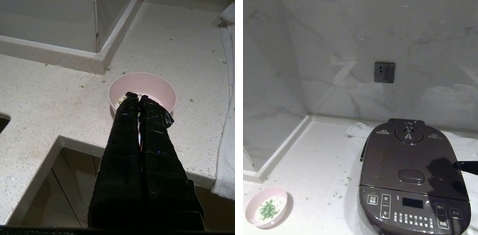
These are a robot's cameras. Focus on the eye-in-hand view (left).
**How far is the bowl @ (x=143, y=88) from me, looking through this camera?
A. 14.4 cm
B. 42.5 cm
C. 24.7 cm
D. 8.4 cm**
B

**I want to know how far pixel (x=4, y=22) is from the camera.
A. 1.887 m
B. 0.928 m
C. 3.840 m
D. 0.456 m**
D

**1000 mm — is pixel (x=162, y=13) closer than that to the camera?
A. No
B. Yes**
B

